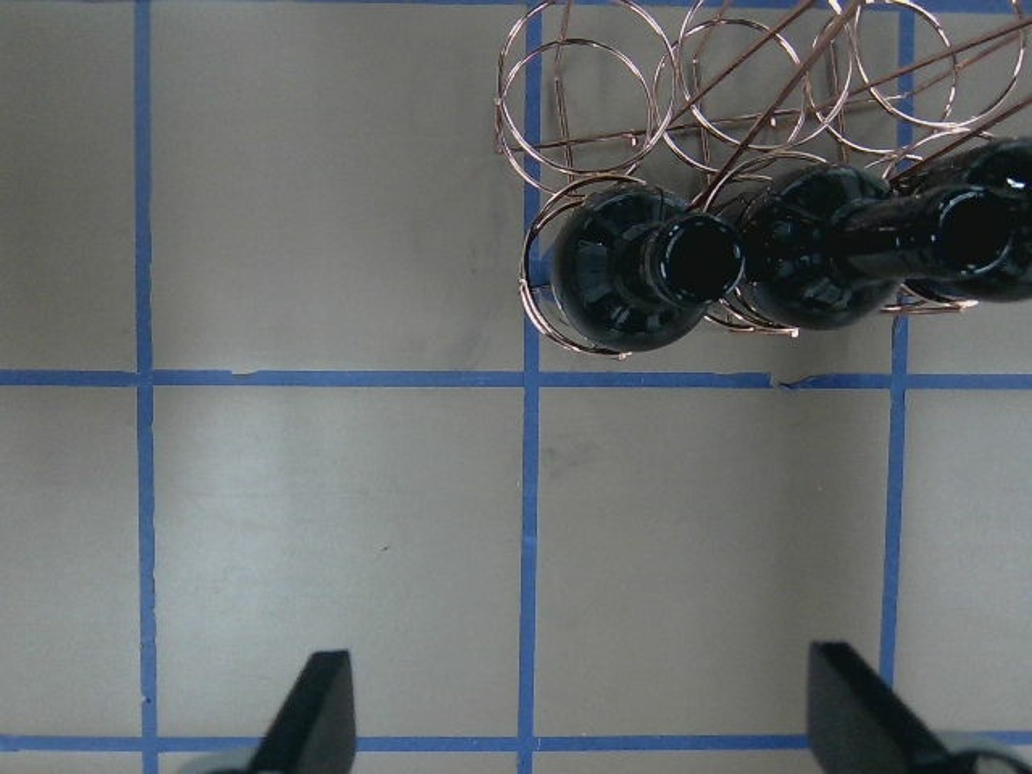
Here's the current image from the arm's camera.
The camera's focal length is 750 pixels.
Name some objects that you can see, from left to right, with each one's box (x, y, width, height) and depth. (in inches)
- copper wire bottle rack: [495, 0, 537, 358], 18.4 in
- dark glass bottle: [547, 184, 196, 168], 10.7 in
- dark glass bottle: [724, 164, 284, 165], 11.5 in

